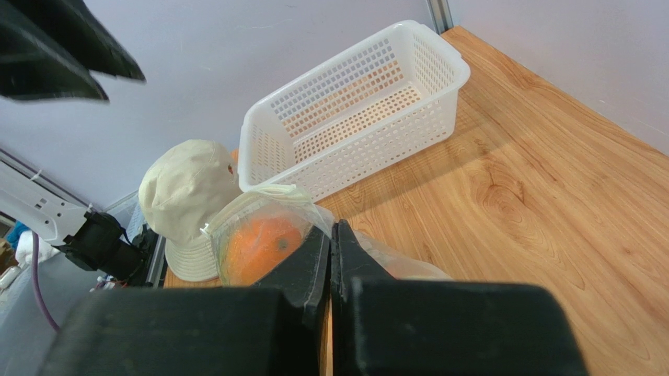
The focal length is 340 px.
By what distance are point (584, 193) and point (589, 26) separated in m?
0.180

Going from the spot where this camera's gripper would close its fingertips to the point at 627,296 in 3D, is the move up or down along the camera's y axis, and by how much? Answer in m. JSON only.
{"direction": "down", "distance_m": 0.077}

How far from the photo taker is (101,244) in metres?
0.574

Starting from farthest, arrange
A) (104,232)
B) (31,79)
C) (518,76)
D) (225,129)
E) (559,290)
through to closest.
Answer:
(225,129) > (104,232) > (518,76) > (559,290) > (31,79)

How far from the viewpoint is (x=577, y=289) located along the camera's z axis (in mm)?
304

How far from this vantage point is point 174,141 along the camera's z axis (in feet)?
2.697

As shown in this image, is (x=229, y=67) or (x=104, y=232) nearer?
(x=104, y=232)

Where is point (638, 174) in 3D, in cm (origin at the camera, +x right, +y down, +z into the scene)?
(31.8, -1.3, 34.4)

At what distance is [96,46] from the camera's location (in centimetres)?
19.5

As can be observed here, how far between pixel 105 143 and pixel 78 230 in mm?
331

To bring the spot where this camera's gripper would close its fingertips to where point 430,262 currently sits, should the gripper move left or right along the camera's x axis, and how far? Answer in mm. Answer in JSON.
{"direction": "right", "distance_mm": 117}

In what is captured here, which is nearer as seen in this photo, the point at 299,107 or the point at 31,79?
the point at 31,79

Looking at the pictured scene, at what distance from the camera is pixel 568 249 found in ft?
1.078

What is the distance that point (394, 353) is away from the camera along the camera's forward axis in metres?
0.030

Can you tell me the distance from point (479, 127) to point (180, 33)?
0.601 meters

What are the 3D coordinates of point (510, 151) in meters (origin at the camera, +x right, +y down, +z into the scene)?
(0.235, -0.047, 0.437)

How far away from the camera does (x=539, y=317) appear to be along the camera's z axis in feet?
0.104

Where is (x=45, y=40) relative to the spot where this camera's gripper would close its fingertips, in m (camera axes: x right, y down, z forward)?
(-0.142, -0.090, 0.017)

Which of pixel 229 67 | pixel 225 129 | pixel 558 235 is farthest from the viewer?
pixel 225 129

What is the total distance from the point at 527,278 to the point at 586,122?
0.224m

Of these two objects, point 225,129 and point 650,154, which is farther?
point 225,129

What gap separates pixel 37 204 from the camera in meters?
0.505

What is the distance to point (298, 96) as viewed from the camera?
0.644m

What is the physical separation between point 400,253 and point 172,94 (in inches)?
24.74

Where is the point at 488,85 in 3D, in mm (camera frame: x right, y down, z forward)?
(254, -162, 538)

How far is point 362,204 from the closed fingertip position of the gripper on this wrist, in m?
0.353

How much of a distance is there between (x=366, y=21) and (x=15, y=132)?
81.8 centimetres
